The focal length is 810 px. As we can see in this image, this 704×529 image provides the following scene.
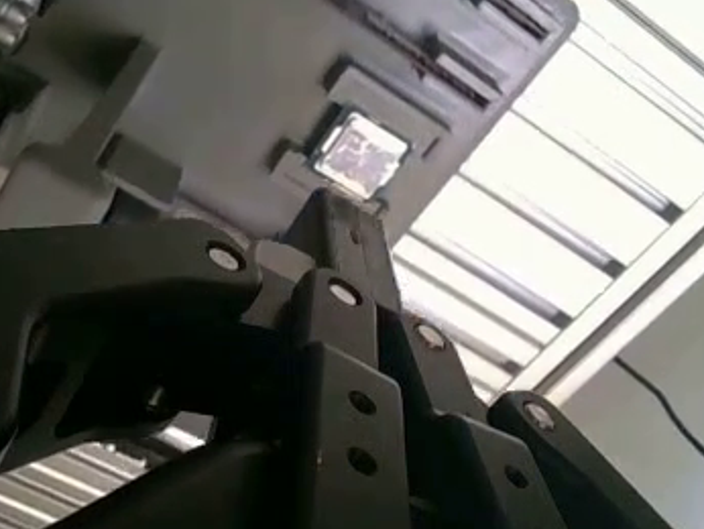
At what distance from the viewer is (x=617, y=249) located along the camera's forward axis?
41.5cm

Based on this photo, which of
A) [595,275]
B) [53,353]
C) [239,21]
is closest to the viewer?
[53,353]

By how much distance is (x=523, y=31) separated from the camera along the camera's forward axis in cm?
32.4

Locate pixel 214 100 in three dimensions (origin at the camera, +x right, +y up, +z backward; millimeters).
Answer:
(-61, 73, -355)

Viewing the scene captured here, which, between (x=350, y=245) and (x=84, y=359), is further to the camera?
(x=350, y=245)

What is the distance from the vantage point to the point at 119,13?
0.333m

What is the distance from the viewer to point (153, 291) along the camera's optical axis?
0.096m

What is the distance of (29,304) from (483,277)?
1.158ft

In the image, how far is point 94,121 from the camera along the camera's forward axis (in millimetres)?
263

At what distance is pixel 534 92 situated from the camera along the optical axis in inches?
14.49

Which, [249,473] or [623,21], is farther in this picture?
[623,21]

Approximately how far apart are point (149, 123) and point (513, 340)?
224mm

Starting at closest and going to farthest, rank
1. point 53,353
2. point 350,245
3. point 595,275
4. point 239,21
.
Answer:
point 53,353 < point 350,245 < point 239,21 < point 595,275

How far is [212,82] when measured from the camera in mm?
350

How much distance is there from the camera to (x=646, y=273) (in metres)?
0.423

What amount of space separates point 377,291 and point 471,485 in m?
0.046

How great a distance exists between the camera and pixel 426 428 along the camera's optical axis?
0.103m

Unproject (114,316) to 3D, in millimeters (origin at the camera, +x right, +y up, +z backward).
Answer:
(-28, -6, -93)

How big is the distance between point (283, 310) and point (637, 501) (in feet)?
0.176

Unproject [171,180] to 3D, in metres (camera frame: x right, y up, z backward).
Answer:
(-0.081, 0.038, -0.360)

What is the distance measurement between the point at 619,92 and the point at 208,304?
312 mm

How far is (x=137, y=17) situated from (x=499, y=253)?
0.208 meters

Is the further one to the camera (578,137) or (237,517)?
(578,137)
